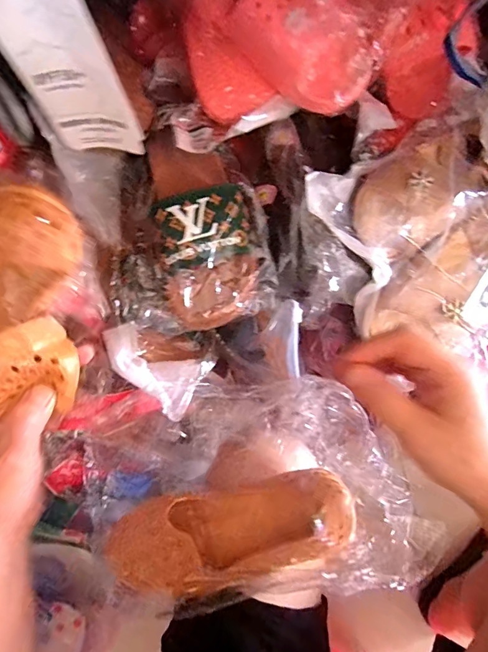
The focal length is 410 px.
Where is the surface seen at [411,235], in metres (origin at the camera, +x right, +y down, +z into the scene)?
(0.151, -0.082, 0.375)

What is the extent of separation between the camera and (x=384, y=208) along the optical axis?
37.7 cm

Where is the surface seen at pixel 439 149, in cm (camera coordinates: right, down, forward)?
(19.9, -18.0, 42.3)

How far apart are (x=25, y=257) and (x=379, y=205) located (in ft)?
0.966

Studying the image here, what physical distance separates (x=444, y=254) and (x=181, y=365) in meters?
0.270

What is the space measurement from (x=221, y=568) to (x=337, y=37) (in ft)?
1.583

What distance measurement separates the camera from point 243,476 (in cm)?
37.0

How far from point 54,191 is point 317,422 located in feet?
1.050

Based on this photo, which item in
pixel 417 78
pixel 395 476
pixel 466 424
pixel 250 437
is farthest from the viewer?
pixel 395 476

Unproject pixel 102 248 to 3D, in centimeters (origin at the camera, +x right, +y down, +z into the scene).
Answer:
(-13.5, -7.4, 39.5)

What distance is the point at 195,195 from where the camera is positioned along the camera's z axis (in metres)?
0.369

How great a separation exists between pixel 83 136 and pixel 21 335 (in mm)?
121

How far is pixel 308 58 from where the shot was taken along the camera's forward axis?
1.269 feet

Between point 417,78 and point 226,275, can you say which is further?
point 417,78

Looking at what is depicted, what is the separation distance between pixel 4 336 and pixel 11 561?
0.155m

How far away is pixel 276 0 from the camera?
37.2 centimetres

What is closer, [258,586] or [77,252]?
[77,252]

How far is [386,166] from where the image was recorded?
15.62 inches

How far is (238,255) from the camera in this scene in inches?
14.60

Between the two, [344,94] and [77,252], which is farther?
[344,94]

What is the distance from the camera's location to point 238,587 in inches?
13.40

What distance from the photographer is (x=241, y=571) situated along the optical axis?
34.3cm

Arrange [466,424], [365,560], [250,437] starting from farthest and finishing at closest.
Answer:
1. [250,437]
2. [365,560]
3. [466,424]
